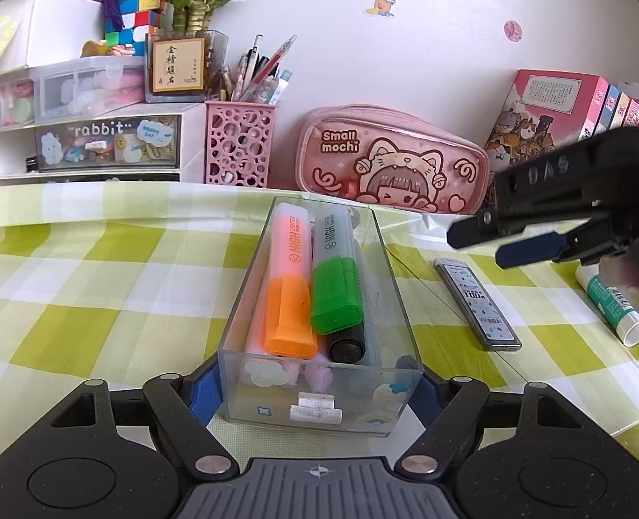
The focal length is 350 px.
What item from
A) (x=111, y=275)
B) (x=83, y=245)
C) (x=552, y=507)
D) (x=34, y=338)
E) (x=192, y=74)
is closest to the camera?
(x=552, y=507)

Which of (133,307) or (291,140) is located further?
(291,140)

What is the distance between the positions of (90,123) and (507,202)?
309mm

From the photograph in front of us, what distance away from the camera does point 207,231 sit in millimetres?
281

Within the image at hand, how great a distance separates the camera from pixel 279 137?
1.364ft

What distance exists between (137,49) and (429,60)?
0.352 metres

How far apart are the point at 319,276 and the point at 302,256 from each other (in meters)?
0.029

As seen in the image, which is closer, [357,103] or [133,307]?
[133,307]

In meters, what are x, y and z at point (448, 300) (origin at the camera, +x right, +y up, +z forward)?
(0.097, -0.030, 0.245)

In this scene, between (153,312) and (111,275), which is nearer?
(153,312)

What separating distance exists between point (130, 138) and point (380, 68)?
30.6cm

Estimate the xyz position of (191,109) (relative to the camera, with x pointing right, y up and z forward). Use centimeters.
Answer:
(-11.1, 13.3, 26.9)

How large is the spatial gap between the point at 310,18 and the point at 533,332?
407mm

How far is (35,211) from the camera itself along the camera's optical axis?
21.6 cm

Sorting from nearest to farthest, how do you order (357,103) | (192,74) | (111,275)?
(111,275) < (192,74) < (357,103)

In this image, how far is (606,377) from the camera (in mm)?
181

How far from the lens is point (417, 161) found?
355 mm

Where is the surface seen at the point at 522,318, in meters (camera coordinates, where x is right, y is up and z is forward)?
(0.161, -0.044, 0.237)

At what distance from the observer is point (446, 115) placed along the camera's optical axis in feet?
1.385

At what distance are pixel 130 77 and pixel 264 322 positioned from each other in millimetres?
299

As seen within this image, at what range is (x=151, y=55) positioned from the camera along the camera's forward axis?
0.285m

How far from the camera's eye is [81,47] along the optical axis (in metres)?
0.225

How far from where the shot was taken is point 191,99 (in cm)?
31.9
